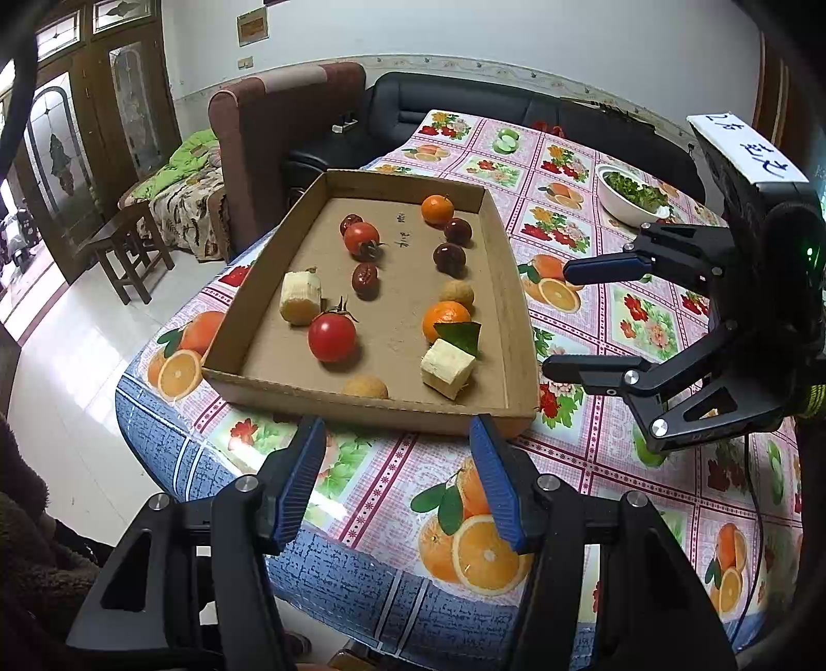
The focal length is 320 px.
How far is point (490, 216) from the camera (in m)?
0.319
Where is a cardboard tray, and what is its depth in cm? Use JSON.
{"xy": [259, 362], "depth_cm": 21.5}
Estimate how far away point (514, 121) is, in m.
1.168
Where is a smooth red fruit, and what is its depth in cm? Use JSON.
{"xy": [331, 334], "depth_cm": 20.0}
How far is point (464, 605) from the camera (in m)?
0.120
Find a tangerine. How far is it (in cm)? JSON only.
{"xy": [445, 310], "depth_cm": 21.1}
